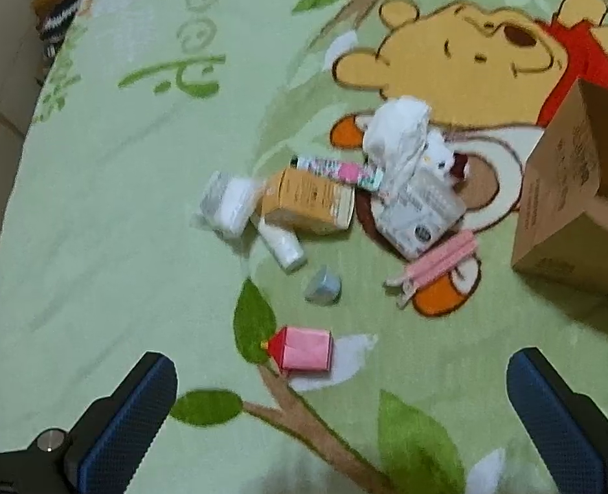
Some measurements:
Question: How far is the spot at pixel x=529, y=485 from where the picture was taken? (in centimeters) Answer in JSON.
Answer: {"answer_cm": 30.0}

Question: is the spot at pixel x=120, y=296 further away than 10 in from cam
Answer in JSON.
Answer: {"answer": true}

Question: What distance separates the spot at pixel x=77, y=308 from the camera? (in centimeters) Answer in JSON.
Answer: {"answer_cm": 46.0}

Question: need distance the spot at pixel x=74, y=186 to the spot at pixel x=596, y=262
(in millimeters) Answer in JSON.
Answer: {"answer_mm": 662}

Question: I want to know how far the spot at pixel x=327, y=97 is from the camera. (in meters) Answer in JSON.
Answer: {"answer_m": 0.507}

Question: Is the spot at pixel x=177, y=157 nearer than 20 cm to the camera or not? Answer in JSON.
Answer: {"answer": false}

